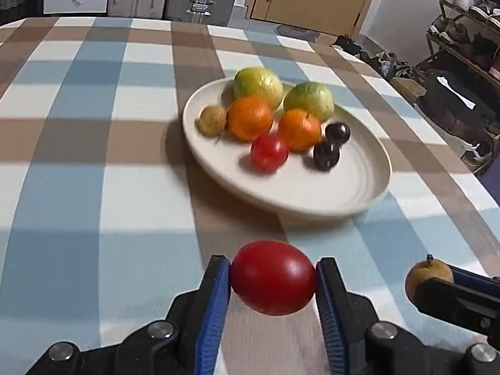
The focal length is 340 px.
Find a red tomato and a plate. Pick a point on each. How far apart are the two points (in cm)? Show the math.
Red tomato: pixel (271, 276), depth ≈ 11.5 cm
Plate: pixel (298, 189), depth ≈ 28.4 cm
Difference across the image ≈ 3.3 cm
Depth difference = 28.4 - 11.5 = 16.9 cm
Total distance = sqrt(difference across the image^2 + depth difference^2) = sqrt(3.3^2 + 16.9^2) = 17.2 cm
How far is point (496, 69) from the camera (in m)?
1.237
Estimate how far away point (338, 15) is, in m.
2.383
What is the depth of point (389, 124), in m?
0.450
